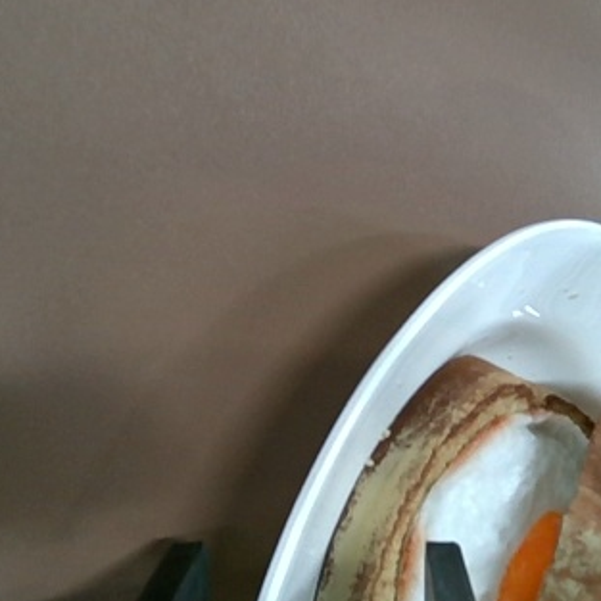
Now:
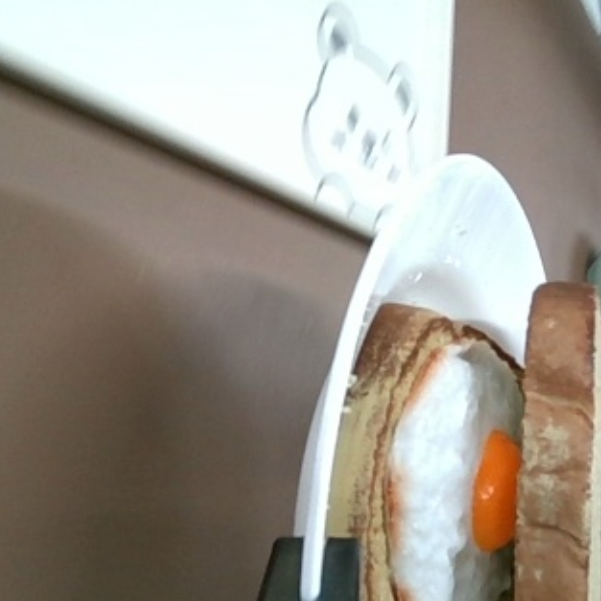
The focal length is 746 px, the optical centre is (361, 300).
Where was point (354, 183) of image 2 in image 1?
out of view
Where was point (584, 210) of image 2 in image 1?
out of view
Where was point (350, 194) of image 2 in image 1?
out of view
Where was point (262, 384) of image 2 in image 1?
out of view
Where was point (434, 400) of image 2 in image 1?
moved
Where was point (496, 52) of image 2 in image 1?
out of view
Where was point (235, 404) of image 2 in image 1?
out of view
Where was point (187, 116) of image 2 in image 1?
out of view
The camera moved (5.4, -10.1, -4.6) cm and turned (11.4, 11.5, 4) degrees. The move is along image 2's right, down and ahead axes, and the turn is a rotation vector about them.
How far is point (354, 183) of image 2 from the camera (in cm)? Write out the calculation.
Same point in image 1: out of view, so can't triangulate
Estimated depth ≈ 38.2 cm
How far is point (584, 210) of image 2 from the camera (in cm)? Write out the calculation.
Same point in image 1: out of view, so can't triangulate
Estimated depth ≈ 79.5 cm
